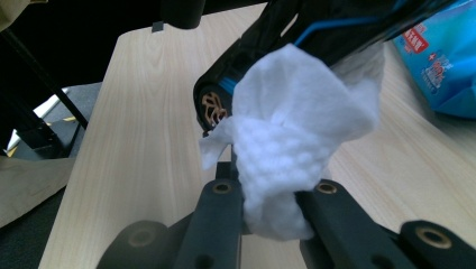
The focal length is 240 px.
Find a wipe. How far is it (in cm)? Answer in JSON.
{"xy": [307, 105], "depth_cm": 6.7}
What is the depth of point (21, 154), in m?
1.26
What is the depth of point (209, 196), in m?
0.07
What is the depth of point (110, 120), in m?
0.26
